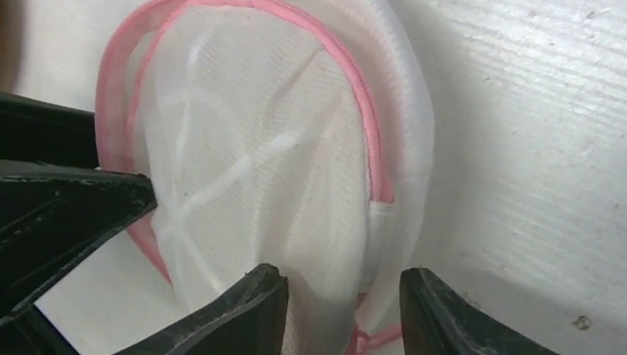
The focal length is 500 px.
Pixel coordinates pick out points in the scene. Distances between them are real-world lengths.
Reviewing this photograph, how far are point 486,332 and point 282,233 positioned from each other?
74 millimetres

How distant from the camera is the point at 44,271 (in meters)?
0.194

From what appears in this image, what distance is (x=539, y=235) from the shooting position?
158 millimetres

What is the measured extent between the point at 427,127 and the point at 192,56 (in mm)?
85

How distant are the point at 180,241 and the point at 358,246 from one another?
78 mm

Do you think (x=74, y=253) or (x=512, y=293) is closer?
(x=512, y=293)

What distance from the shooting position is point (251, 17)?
6.27 inches

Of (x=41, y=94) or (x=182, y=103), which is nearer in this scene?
(x=182, y=103)

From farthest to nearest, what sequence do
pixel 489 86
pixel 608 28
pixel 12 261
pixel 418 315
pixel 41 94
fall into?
pixel 41 94
pixel 12 261
pixel 489 86
pixel 608 28
pixel 418 315

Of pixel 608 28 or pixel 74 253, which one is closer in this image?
pixel 608 28

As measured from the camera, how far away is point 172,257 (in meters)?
0.186

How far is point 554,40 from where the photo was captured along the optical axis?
0.507 feet

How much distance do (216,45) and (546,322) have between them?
0.142 metres

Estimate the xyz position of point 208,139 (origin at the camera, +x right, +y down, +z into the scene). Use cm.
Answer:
(-3.4, -1.2, 16.9)

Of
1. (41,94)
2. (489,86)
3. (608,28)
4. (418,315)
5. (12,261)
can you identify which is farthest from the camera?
(41,94)

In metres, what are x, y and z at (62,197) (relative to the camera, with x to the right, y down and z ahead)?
(-0.093, 0.008, 0.190)

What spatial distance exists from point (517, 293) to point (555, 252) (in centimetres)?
1.9

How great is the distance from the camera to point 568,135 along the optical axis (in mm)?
152

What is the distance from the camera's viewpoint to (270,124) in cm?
15.0

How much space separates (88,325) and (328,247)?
0.838ft

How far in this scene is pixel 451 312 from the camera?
0.100 m

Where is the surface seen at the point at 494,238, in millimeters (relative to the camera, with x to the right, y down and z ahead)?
(63, 21, 167)

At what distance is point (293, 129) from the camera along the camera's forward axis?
0.476 ft
